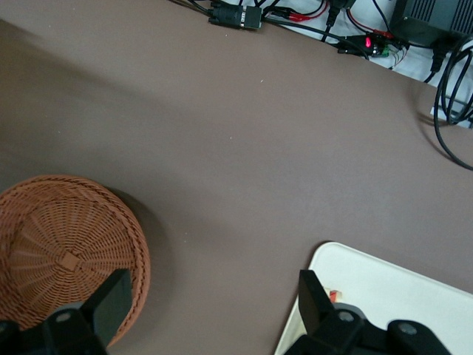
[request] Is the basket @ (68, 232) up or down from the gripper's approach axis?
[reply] down
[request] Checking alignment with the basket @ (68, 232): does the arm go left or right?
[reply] left
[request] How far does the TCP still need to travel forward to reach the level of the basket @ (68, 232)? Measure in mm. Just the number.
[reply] 309
